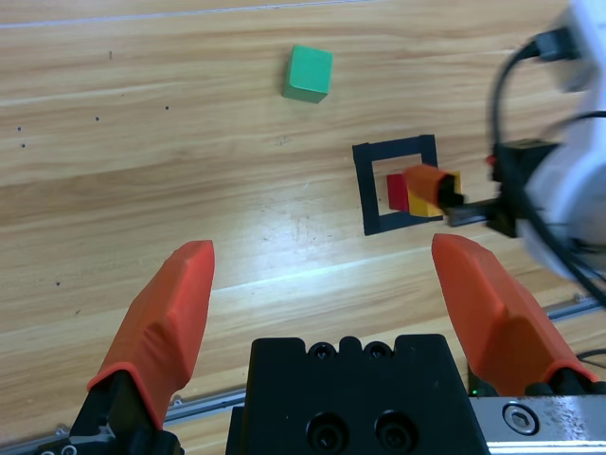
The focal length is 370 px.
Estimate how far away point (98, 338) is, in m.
0.380
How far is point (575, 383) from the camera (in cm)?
8.1
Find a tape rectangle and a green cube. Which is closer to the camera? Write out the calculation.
Tape rectangle: pixel (371, 194), depth ≈ 42.7 cm
Green cube: pixel (310, 75), depth ≈ 36.0 cm
Compare the depths: 36.0 < 42.7
Closer to the camera: green cube
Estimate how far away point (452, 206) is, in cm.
31.1
